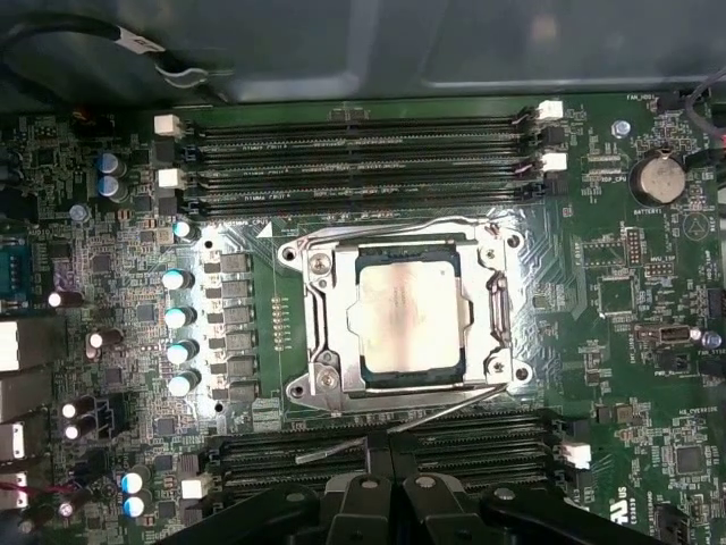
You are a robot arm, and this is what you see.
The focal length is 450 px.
[INFO] estimated 3D distance, the thin metal lever @ (455, 408) to the cpu cover @ (481, 313): 41 mm.
[INFO] the spot at (302, 126) ↔ the green board @ (636, 296) distance: 160 mm.
[INFO] the thin metal lever @ (455, 408) observed depth: 187 mm.
[INFO] the cpu cover @ (481, 313) z-depth: 183 mm.
[INFO] depth gap the green board @ (636, 296) vs the spot at (151, 23): 61 mm.
[INFO] the spot at (302, 126) depth: 181 mm.
